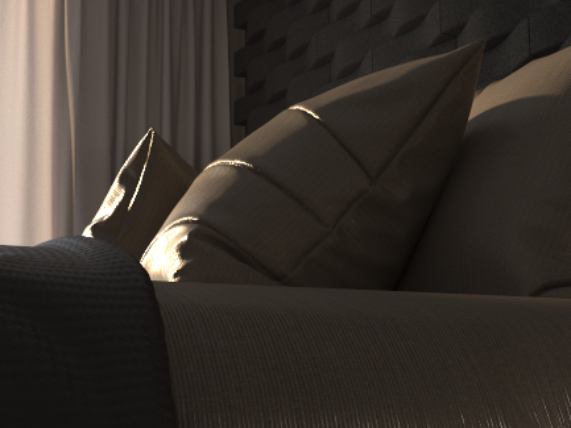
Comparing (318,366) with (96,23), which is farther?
(96,23)

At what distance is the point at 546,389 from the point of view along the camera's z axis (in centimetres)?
86

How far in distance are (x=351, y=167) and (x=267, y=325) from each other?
2.50ft

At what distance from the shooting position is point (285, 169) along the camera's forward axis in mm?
1567

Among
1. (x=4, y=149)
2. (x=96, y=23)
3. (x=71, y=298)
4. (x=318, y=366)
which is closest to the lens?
(x=71, y=298)

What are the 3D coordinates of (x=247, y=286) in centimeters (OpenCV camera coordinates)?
(-3, 6, 95)

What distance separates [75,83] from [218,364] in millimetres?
3685

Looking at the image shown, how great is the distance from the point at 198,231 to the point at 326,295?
2.02ft

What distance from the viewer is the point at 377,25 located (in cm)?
356

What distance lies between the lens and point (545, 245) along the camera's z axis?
1.41 meters

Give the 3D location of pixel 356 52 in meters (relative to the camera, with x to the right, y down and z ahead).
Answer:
(0.22, -0.50, 3.62)

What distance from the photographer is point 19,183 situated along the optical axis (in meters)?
4.22

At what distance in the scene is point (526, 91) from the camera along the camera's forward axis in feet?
5.19

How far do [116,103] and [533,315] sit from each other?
12.0 ft

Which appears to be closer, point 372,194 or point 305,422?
point 305,422

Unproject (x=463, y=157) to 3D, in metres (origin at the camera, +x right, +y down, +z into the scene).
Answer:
(0.25, -0.08, 1.62)

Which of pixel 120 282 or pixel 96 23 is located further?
pixel 96 23

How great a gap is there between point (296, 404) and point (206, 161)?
12.6 feet

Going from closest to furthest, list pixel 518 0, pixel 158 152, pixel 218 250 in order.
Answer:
pixel 218 250
pixel 158 152
pixel 518 0

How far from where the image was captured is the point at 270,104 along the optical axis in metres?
4.31

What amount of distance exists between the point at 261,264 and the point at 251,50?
3.12 meters

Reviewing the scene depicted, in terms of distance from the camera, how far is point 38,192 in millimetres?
4189

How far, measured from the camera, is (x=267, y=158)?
159 centimetres
